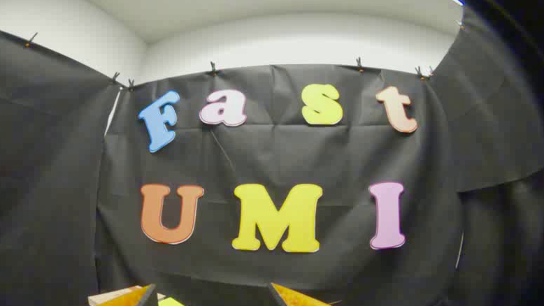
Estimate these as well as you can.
Q: Let me know how far beyond the wall located at (268, 162) the spot at pixel (169, 61) sits along the viewing direction. Give it in mm. Return JSON.
A: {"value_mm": 628}
Q: Let me know how far beyond the spot at pixel (135, 274) the spot at pixel (140, 66) sits along the viewing direction. Give it in mm. Return JSON.
A: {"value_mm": 864}
Q: Let me know how far beyond the spot at pixel (362, 153) the spot at pixel (247, 105) sits along the viewing direction. Give it in mm. Return JSON.
A: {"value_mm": 172}
Q: How far is the spot at pixel (315, 126) from me, looking through this camera? Give it in mm. Return JSON.
A: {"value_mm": 1001}
